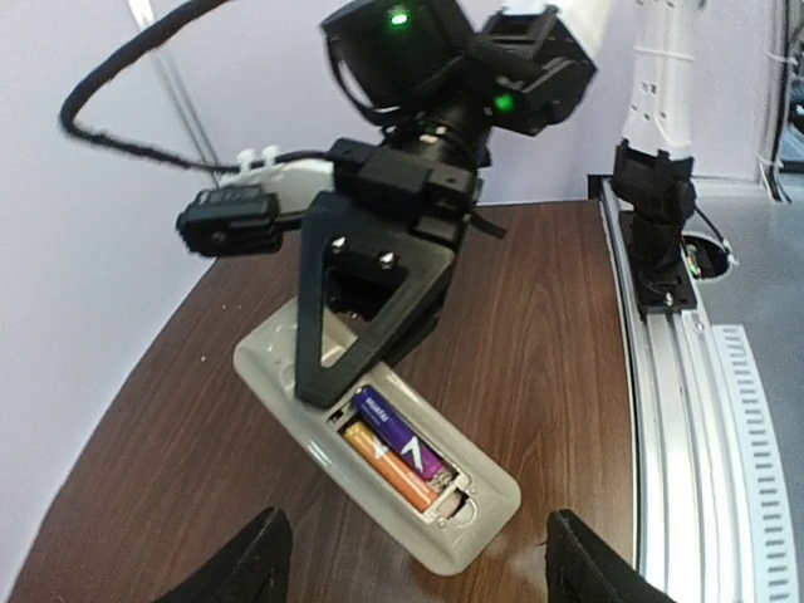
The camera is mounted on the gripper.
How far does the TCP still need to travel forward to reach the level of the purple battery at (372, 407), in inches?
2.5 inches
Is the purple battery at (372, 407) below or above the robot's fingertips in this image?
above
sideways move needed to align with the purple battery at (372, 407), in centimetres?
left 1.7 centimetres
